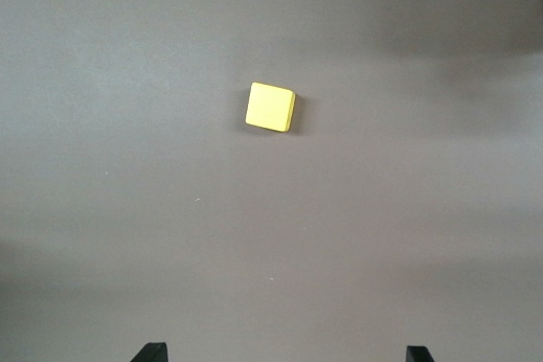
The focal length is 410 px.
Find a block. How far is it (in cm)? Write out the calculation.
Location: (270, 106)
Endpoints: (248, 103), (293, 112)
Apparent size = √((293 − 248)² + (112 − 103)²) = 46 px
Real size ≈ 5.5 cm
Depth = focal length × real size / apparent size = 410 × 5.5 / 46 = 49.0 cm
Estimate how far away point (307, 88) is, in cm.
52.8
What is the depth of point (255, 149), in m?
0.546
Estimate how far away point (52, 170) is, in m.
0.558
